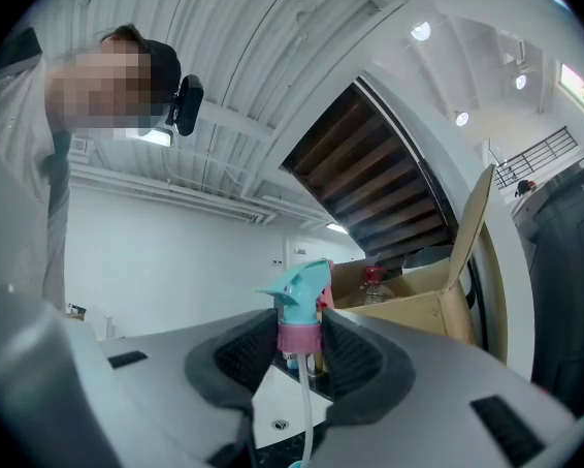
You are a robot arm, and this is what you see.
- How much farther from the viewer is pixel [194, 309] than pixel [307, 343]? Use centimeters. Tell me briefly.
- Approximately 184 centimetres.
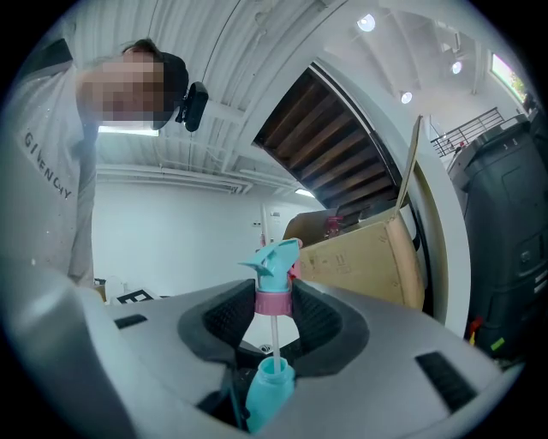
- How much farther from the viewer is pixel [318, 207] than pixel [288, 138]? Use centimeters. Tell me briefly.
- Approximately 256 centimetres.
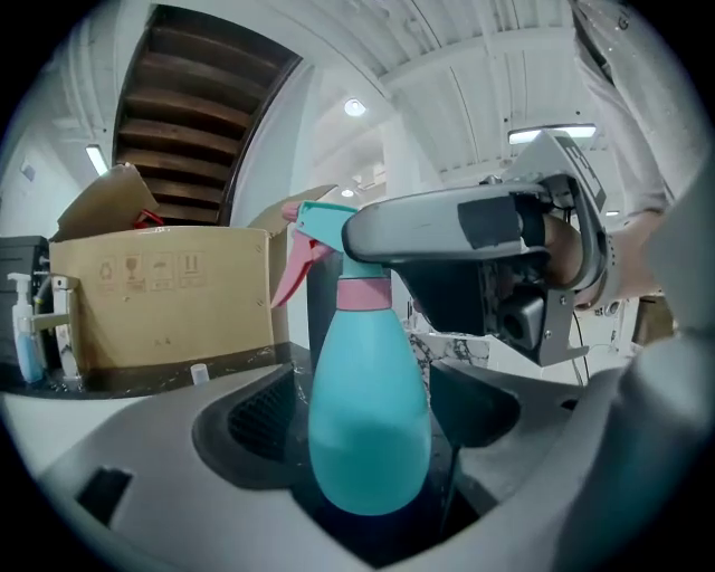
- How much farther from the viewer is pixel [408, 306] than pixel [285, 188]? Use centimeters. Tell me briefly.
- Approximately 18 centimetres.
